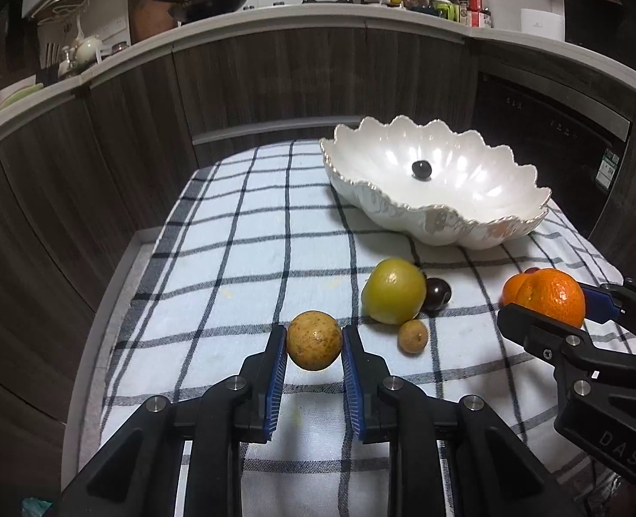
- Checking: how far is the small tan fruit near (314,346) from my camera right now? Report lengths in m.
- Close to 0.101 meters.
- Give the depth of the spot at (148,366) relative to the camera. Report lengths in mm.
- About 165 millimeters.
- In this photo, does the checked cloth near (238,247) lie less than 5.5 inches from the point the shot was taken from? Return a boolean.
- false
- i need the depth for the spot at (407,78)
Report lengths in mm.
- Roughly 693 millimeters from the viewpoint.
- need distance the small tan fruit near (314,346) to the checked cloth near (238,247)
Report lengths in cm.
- Close to 18.3 centimeters.
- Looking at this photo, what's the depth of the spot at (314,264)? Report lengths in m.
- Estimated at 0.241 meters.
